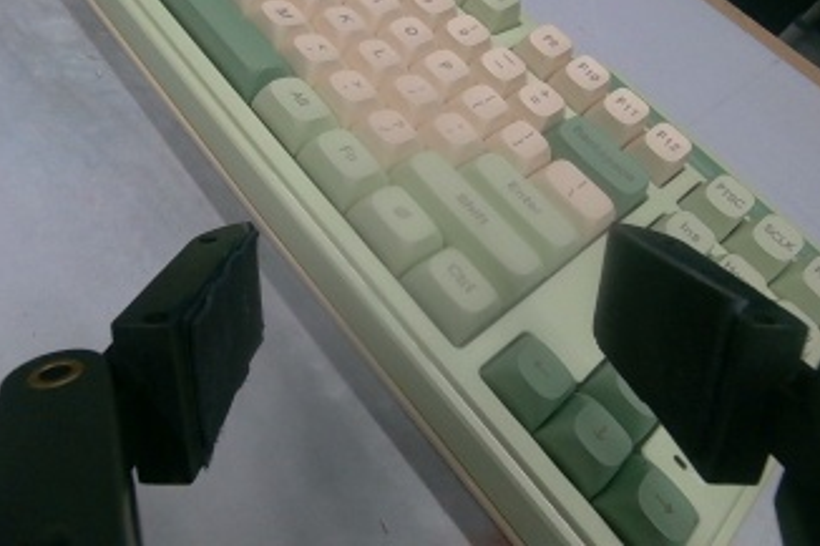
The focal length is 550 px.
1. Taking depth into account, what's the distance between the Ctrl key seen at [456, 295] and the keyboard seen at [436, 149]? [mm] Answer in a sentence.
The straight-line distance between the Ctrl key seen at [456, 295] and the keyboard seen at [436, 149] is 52 mm.
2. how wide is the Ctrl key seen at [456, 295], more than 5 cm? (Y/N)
N.
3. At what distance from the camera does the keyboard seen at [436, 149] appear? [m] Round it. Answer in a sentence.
Measured from the camera, the keyboard seen at [436, 149] is 0.17 m away.
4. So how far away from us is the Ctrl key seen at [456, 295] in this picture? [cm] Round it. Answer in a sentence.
From the lens, the Ctrl key seen at [456, 295] is about 14 cm away.
